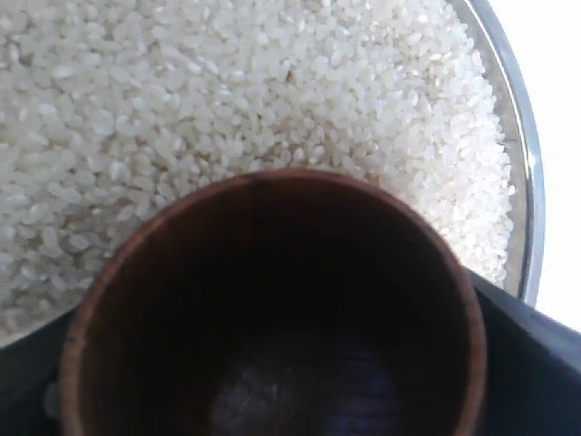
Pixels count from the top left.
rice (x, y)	(228, 91)
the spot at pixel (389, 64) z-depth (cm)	13.8
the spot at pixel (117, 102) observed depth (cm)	10.7
